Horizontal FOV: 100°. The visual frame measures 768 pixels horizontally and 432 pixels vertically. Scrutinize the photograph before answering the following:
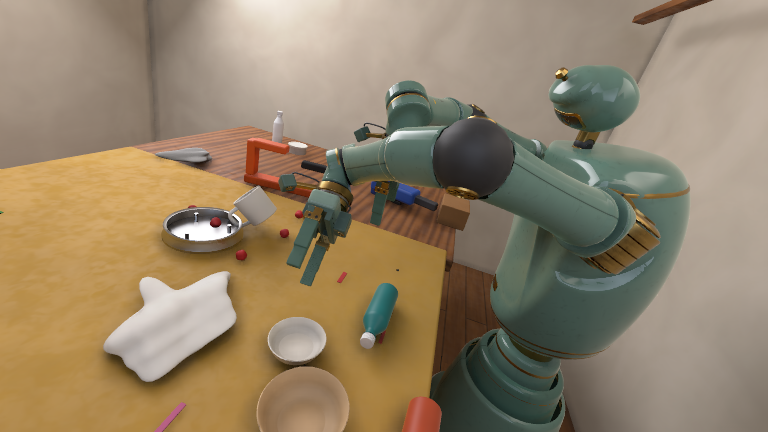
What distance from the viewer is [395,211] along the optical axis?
1.39 m

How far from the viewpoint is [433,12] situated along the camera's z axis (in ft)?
6.58

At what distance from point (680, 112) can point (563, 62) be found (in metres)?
0.72

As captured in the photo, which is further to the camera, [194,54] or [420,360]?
[194,54]

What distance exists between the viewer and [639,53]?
1.84 metres

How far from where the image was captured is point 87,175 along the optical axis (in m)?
1.02

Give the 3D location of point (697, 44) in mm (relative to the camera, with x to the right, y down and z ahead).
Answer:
(1443, -789, 1484)

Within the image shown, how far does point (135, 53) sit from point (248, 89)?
0.88 metres

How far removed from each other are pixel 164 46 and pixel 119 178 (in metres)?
2.06

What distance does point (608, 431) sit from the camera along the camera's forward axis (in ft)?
4.17

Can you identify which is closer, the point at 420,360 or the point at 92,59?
the point at 420,360

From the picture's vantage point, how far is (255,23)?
2279mm

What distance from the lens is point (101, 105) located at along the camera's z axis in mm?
2323

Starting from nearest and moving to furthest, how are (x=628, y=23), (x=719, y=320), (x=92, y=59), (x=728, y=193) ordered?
(x=719, y=320)
(x=728, y=193)
(x=628, y=23)
(x=92, y=59)

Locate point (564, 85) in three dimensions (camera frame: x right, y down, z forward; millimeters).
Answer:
(349, -252, 624)

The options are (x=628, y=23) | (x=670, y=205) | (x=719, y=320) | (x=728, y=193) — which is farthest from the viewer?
(x=628, y=23)

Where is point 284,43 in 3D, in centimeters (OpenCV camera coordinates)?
(-70.5, -122.2, 228.3)

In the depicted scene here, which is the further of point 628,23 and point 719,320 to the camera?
point 628,23

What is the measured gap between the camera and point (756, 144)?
1043 mm

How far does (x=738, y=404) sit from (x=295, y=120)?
8.529ft

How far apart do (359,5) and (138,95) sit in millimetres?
1900

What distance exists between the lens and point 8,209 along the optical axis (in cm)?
78.7

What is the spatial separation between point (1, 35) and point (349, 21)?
1.90 metres
